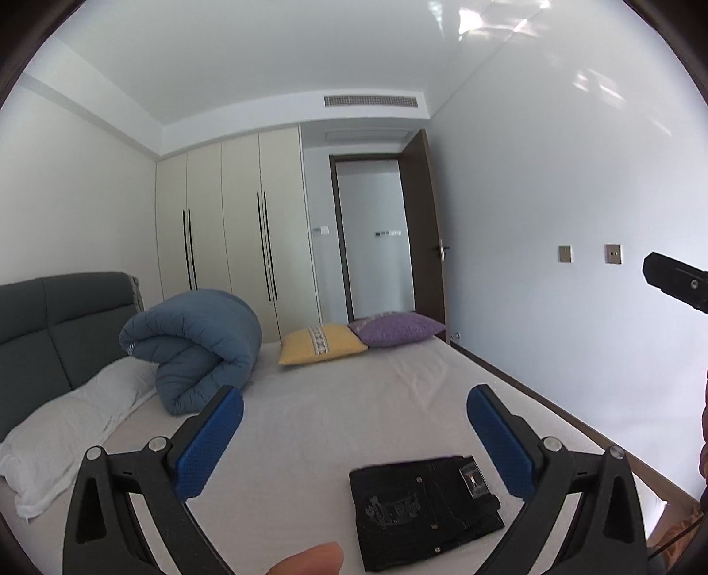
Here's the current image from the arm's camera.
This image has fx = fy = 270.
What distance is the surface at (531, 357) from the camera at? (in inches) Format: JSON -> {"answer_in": 62.8}
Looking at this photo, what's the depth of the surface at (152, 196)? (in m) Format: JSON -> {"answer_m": 2.065}
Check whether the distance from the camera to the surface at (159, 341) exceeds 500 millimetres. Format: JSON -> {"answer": true}
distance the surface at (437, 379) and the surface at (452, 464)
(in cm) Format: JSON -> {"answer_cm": 44.1}
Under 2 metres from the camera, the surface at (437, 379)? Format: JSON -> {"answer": true}
